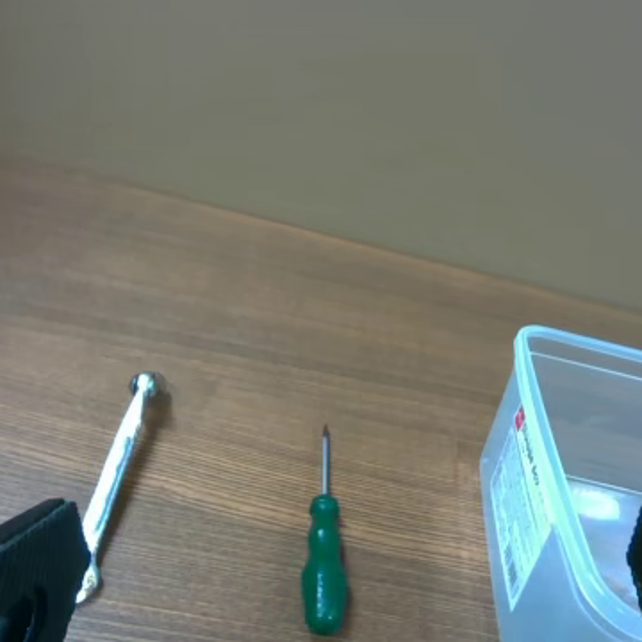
Q: How far is it from the fingertips to the silver wrench?
(1) 10.6 inches (2) 4.5 inches (3) 6.9 inches
A: 1
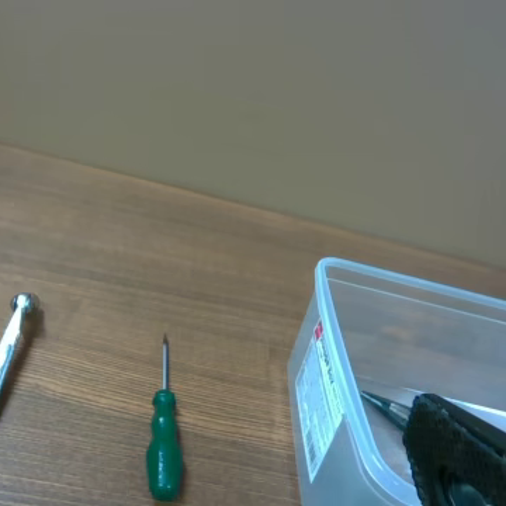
Q: How far is it from the fingertips to the thin metal shaft at 167,350?
(1) 10.2 inches (2) 5.3 inches
A: 1
